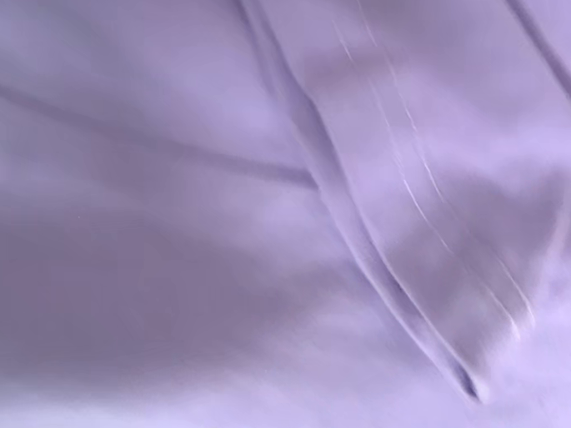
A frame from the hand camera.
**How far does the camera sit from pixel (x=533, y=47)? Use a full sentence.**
Pixel (x=533, y=47) has a depth from the camera of 0.139 m.

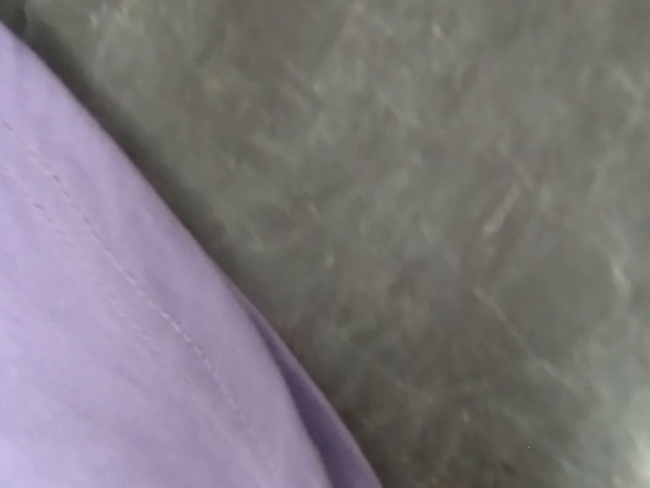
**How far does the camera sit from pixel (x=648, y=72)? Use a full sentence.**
Pixel (x=648, y=72) has a depth from the camera of 0.071 m.

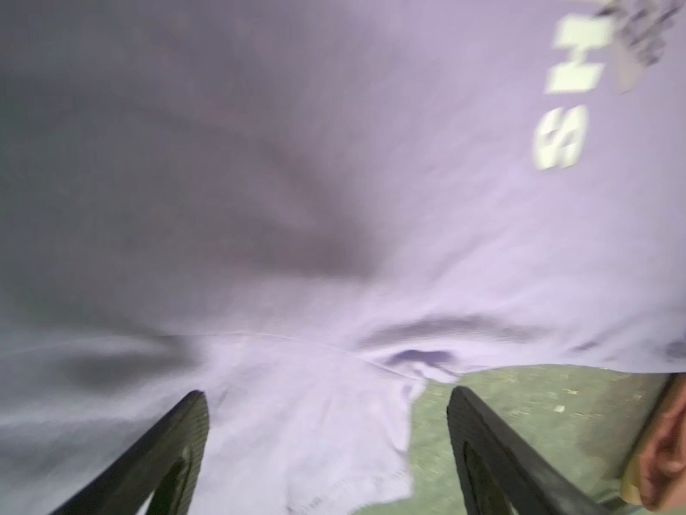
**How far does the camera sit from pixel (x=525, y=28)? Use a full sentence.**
Pixel (x=525, y=28) has a depth from the camera of 0.117 m.

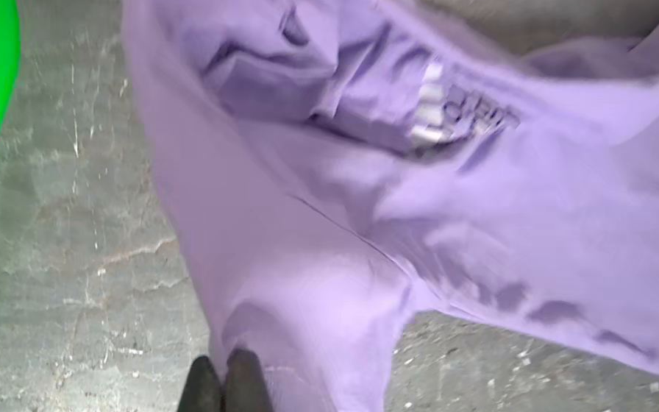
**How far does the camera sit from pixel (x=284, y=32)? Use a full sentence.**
Pixel (x=284, y=32) has a depth from the camera of 0.293 m.

